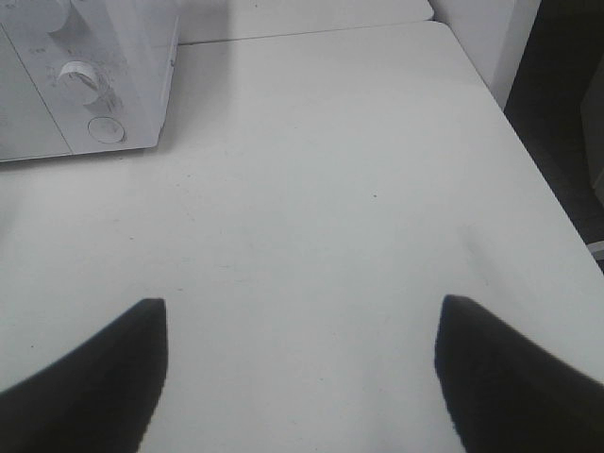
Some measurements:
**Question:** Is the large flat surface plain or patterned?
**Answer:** mostly plain

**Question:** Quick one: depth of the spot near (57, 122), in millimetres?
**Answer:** around 485 mm

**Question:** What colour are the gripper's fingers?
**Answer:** The gripper's fingers are black.

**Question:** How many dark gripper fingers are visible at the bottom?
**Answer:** two

